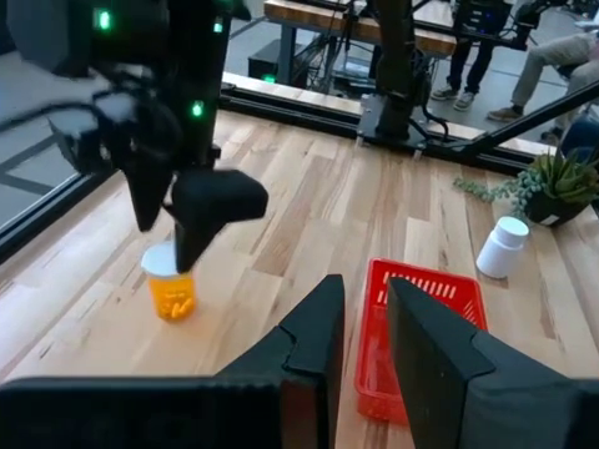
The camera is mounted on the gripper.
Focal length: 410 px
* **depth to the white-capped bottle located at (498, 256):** 486 mm
